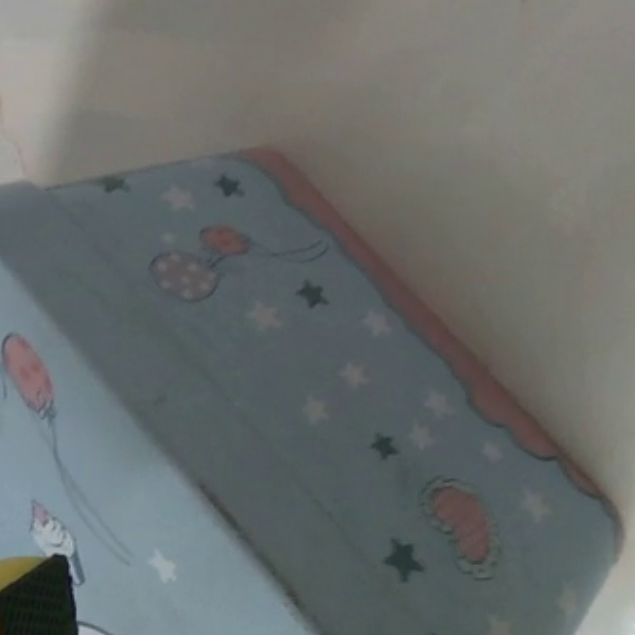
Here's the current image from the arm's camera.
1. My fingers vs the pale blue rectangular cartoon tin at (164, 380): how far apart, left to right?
Roughly 3.2 cm left.
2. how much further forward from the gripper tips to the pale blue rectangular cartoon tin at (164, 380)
The pale blue rectangular cartoon tin at (164, 380): 3.0 cm.
